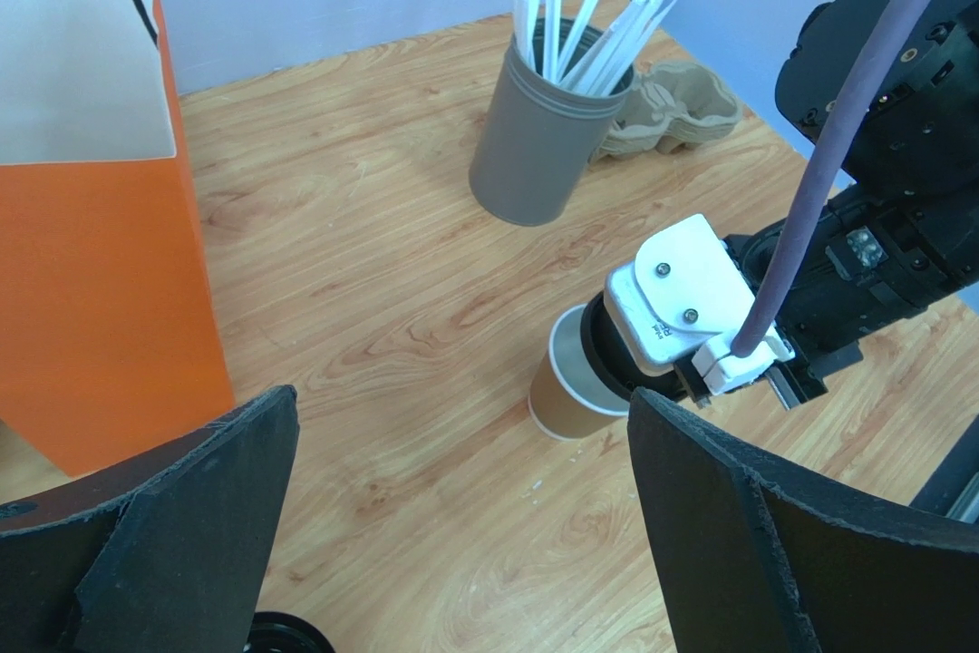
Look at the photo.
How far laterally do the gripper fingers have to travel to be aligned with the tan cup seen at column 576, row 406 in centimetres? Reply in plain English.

Close to 7.6 cm to the right.

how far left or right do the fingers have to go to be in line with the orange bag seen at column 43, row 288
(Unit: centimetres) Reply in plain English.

16.8 cm to the left, roughly.

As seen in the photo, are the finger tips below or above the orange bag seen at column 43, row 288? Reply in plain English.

In the photo, the finger tips are below the orange bag seen at column 43, row 288.

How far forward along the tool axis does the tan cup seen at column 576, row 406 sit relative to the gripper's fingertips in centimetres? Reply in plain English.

14.2 cm more.

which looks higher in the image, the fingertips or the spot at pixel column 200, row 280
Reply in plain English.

The spot at pixel column 200, row 280 is higher in the image.

